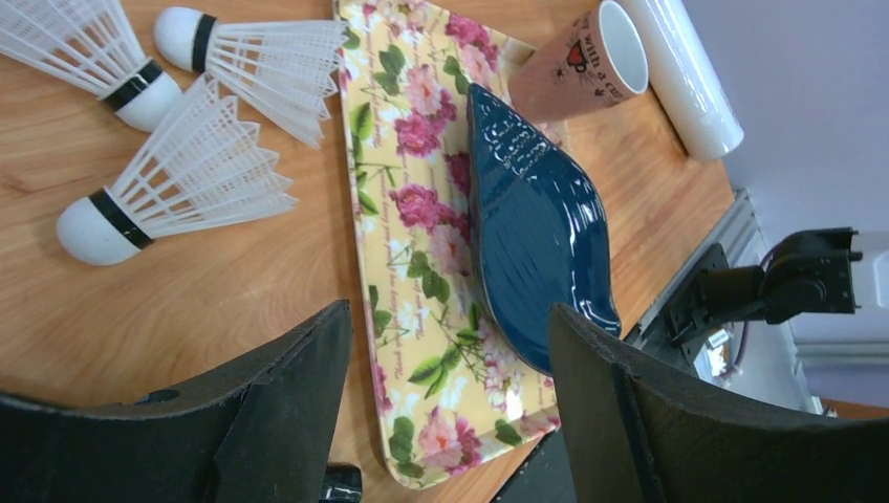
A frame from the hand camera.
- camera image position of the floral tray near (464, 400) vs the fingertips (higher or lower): lower
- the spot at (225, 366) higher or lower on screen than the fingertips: lower
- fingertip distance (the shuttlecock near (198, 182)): 10.8 cm
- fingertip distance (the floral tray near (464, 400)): 15.4 cm
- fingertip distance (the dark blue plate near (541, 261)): 19.4 cm
